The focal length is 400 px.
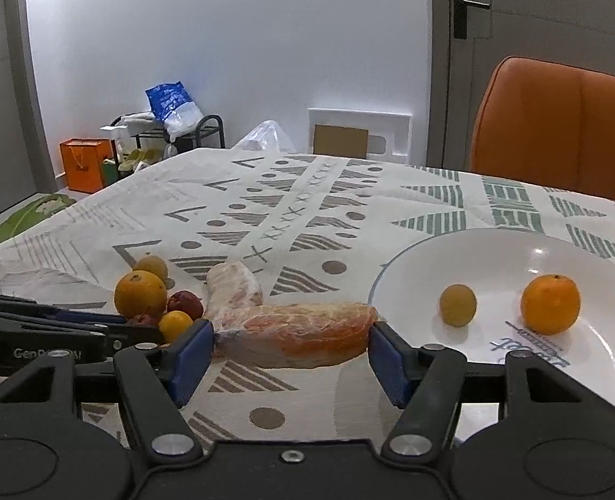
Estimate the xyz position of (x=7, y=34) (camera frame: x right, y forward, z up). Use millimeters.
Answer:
(-1992, 1855, 1412)

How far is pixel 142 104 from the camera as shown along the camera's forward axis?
2.064m

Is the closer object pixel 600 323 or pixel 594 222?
pixel 600 323

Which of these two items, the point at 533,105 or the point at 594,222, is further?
the point at 533,105

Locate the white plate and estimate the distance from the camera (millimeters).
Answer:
(607, 361), 201 millimeters

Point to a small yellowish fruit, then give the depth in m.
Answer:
(457,304), 0.242 m

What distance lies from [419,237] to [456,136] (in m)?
1.414

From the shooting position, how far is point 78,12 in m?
1.902

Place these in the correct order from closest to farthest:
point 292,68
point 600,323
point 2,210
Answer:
point 600,323
point 292,68
point 2,210

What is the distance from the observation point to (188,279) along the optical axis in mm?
312

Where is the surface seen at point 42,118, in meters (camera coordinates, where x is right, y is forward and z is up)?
(-1.808, 2.233, 0.879)

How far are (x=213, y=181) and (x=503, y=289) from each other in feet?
1.176

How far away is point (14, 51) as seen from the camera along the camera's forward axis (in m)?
1.912

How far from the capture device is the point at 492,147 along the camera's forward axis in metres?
0.613

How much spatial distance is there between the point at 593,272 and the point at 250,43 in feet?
5.930

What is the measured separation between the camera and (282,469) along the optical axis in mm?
53

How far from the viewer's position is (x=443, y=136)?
1598mm

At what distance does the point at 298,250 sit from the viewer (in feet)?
1.077

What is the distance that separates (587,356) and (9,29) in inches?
121.47
